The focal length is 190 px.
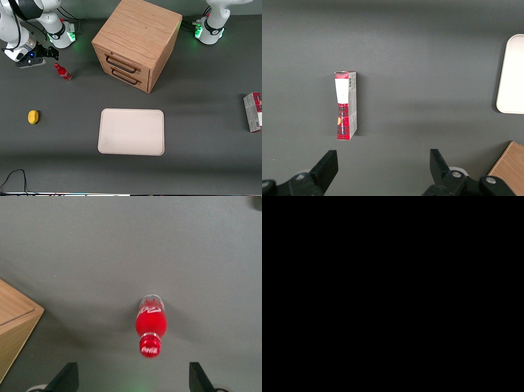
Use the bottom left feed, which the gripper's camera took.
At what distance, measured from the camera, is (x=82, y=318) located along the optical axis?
1.442ft

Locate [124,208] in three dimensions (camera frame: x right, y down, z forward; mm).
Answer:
(-13, -165, 373)

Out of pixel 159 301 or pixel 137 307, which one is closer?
pixel 159 301

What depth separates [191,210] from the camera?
0.359 m

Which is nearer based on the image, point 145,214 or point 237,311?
point 145,214

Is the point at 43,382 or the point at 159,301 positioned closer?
the point at 159,301

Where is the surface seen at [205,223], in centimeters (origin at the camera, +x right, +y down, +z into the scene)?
(14.6, -13.7, 36.1)

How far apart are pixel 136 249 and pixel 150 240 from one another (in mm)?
34

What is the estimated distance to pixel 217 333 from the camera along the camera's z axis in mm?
412

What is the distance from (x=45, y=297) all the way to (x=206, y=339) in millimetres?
379

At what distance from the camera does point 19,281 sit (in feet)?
1.426

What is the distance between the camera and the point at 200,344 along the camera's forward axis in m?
0.424

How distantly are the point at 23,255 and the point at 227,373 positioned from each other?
0.539 metres

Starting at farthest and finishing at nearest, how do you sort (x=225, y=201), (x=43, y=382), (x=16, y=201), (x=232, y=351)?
(x=43, y=382) > (x=232, y=351) > (x=16, y=201) > (x=225, y=201)

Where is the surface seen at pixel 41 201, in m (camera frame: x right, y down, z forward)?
(-0.176, -0.182, 0.388)

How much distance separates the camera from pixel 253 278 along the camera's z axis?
37.5 cm

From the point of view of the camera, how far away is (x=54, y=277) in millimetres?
423

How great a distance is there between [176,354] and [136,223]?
30.4cm

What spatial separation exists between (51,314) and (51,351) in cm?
9.7

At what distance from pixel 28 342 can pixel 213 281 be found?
454 mm

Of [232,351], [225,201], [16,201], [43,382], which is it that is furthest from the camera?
[43,382]

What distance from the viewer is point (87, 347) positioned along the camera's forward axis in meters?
0.457

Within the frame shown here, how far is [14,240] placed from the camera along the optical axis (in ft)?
1.354
